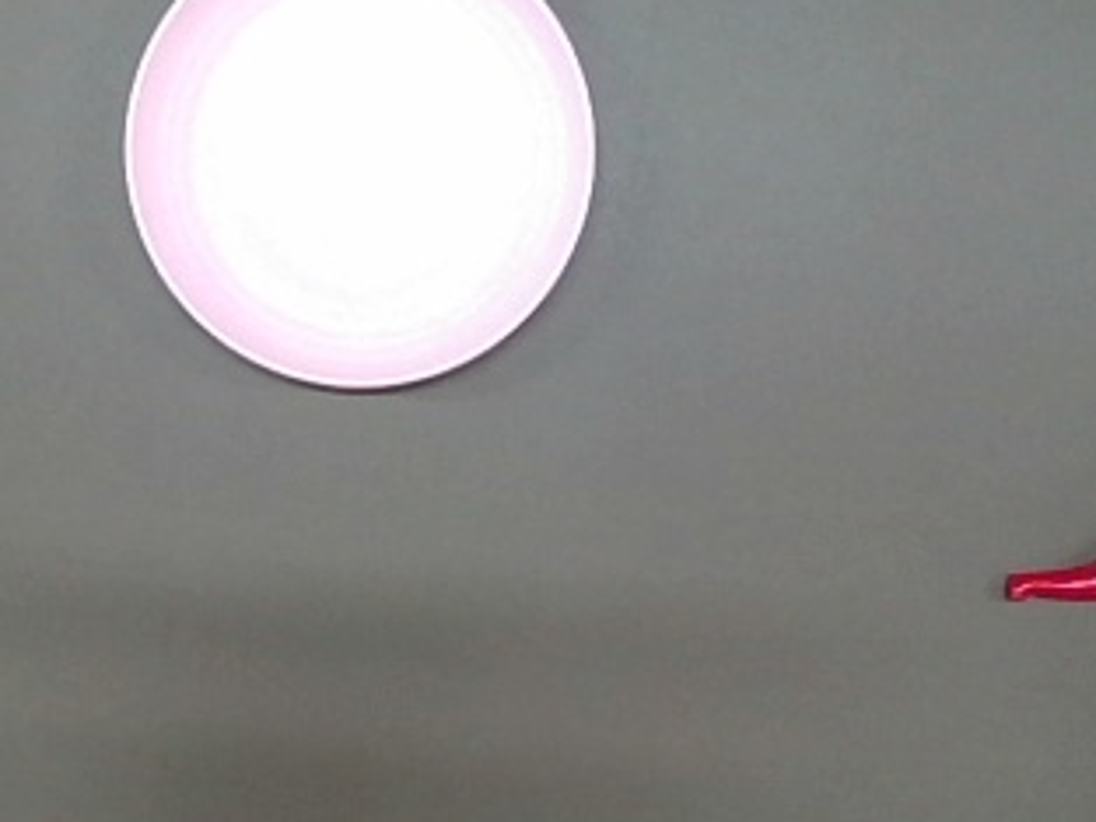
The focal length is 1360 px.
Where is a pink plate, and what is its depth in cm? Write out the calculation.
Position in the image: (362, 148)
Endpoints: (124, 152), (593, 152)
Size in pixels = 593 − 124 = 469 px
Actual size ≈ 19.9 cm
Depth = focal length × actual size ÷ size in pixels = 1360 × 19.9 ÷ 469 = 57.7 cm
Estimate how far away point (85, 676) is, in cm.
62.0
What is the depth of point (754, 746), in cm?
61.6
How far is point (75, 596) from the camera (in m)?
0.617
